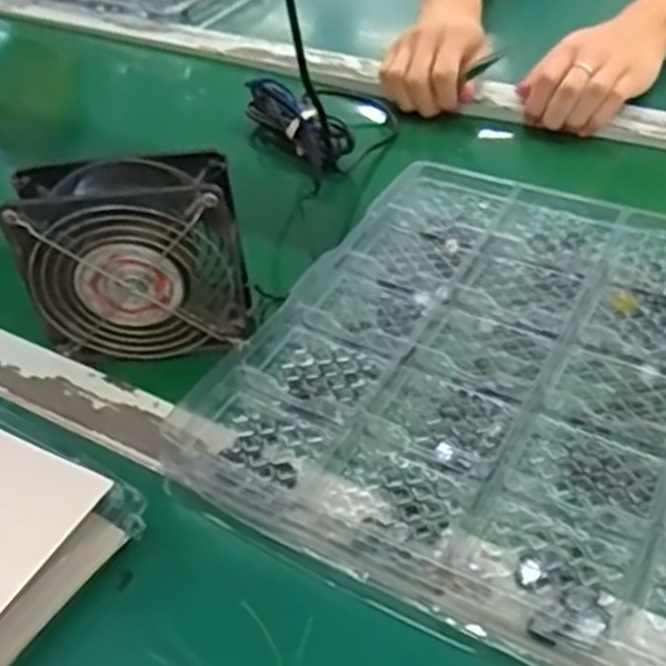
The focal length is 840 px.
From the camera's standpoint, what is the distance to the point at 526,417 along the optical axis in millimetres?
424

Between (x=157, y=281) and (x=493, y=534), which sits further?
(x=157, y=281)

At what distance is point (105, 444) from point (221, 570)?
111 mm

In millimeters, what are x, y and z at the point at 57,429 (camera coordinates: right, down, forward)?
(-151, 53, 456)

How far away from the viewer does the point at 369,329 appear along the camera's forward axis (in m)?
0.480

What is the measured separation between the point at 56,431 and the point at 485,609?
0.796 ft

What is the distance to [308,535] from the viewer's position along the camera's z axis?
1.305ft

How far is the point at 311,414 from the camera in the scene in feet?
1.416

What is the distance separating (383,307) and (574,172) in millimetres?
288

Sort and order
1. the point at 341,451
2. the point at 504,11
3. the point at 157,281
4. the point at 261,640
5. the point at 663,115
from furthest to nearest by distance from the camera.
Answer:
1. the point at 504,11
2. the point at 663,115
3. the point at 157,281
4. the point at 341,451
5. the point at 261,640

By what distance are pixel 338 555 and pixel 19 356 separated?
0.792ft

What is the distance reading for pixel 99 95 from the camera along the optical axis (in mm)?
1334

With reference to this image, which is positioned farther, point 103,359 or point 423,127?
point 423,127

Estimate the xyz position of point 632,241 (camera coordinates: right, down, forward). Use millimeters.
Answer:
(188, -57, 533)

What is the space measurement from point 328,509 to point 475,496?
68 millimetres

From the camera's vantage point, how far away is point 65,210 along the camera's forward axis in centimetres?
44.3

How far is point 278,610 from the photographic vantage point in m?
0.368

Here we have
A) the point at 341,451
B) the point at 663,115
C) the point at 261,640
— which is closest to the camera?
the point at 261,640

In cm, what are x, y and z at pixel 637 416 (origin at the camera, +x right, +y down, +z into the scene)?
(15.3, 4.2, 42.9)

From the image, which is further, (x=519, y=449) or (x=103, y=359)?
(x=103, y=359)

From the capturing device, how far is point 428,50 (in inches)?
28.50

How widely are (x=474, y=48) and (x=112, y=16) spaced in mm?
452

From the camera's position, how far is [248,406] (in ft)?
1.428
